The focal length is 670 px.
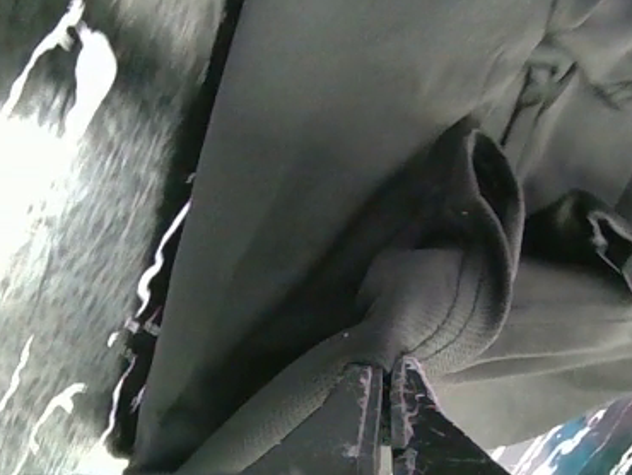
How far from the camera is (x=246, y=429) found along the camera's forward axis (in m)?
0.193

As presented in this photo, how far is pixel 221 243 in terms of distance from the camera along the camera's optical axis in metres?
0.202

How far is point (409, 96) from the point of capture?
20.1 cm

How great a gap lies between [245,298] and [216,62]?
0.075 meters

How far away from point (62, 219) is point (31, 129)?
2.6 cm

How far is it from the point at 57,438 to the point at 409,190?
139 millimetres

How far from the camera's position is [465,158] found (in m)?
0.206

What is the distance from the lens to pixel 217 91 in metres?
0.181

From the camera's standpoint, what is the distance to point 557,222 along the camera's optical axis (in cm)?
25.0

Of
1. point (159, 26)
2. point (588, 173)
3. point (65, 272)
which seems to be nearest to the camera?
point (159, 26)

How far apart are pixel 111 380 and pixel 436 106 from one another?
134mm

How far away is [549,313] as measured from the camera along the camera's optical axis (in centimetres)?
23.7

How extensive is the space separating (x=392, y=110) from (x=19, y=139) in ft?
0.327

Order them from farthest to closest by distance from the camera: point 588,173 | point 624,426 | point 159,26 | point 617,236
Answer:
1. point 624,426
2. point 588,173
3. point 617,236
4. point 159,26

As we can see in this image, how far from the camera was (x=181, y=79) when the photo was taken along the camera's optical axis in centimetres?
17.8

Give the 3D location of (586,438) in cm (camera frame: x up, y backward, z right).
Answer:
(-14.1, -44.0, 18.9)

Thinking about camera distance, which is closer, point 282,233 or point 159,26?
point 159,26

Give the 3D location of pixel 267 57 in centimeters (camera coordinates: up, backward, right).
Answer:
(4.6, -17.7, -1.2)

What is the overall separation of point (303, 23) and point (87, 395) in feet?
0.434

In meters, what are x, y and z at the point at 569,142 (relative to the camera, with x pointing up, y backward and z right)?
(0.038, -0.255, 0.100)

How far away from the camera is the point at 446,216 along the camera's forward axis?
202mm

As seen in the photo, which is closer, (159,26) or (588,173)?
(159,26)

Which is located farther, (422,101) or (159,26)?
(422,101)
